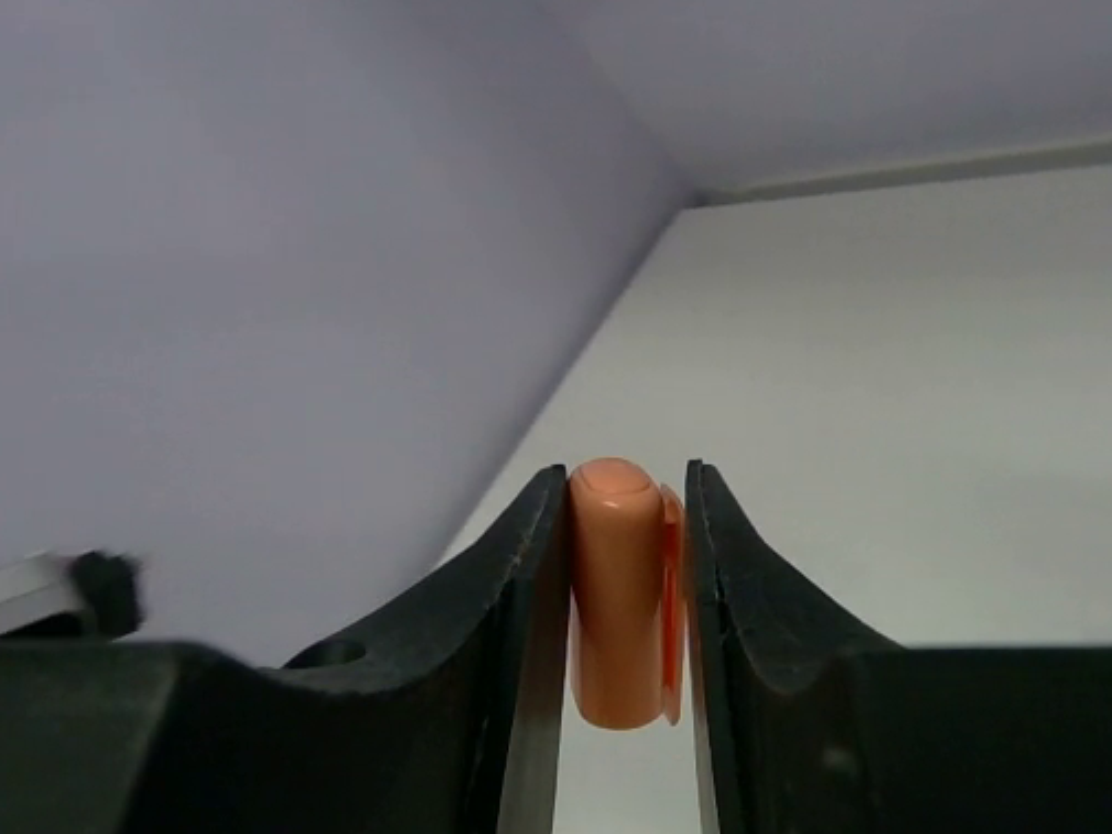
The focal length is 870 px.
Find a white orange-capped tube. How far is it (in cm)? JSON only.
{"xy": [626, 560], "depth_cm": 10.2}
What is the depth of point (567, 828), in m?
0.06
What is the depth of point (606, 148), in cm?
88.2
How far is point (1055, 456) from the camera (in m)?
0.45
